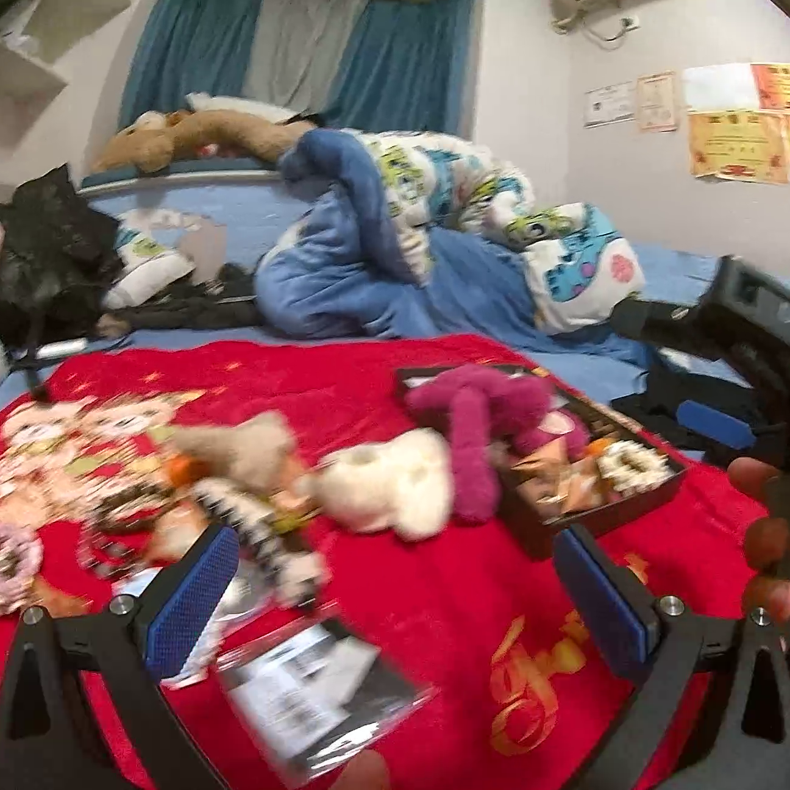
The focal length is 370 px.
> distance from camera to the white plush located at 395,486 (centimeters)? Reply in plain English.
The camera sees the white plush located at 395,486 at a depth of 25.1 cm.
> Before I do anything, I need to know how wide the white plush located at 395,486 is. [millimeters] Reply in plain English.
Edge to edge, the white plush located at 395,486 spans 94 mm.
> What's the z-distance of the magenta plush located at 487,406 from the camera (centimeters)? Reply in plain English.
Along the camera's viewing axis, the magenta plush located at 487,406 is 30.4 cm out.
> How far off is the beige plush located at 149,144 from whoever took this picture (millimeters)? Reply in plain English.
In this image, the depth of the beige plush located at 149,144 is roughly 764 mm.
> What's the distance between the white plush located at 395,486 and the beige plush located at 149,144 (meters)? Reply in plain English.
The actual distance between the white plush located at 395,486 and the beige plush located at 149,144 is close to 1.319 m.
